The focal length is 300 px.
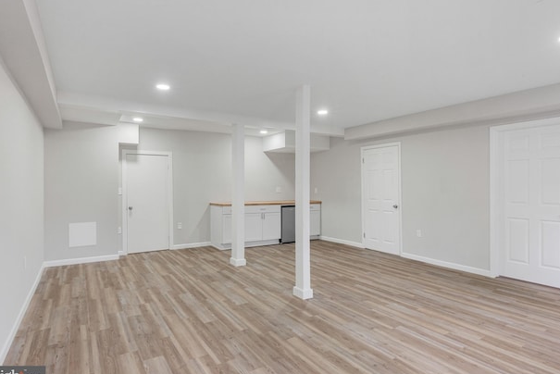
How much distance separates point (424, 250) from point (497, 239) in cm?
111

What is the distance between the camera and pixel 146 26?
2205mm

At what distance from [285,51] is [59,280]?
4147 mm

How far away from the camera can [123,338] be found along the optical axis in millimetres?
2536

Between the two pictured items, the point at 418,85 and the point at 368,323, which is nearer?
the point at 368,323

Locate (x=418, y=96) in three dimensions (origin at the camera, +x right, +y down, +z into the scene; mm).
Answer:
(1830, -1190, 4024)

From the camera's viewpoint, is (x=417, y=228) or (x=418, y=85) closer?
(x=418, y=85)

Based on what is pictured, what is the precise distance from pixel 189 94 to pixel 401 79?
2529mm

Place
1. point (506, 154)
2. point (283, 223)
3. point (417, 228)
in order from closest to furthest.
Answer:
point (506, 154), point (417, 228), point (283, 223)

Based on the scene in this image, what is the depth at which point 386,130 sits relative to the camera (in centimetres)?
543

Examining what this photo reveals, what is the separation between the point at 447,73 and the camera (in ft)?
10.4

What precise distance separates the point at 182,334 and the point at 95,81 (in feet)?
9.21

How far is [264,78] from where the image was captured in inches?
129

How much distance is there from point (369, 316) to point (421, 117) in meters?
3.30

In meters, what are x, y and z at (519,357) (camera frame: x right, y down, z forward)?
(1.79, 1.28, 2.27)

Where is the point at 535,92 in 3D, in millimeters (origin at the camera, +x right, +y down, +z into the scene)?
(3034, -1127, 3637)

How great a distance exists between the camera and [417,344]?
2444mm

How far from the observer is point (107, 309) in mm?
3127

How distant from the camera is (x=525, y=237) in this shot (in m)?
4.10

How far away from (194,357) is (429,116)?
4526 mm

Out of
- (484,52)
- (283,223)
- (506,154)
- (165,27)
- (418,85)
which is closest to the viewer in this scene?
(165,27)

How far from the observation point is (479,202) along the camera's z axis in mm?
4400

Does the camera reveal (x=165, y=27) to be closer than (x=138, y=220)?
Yes
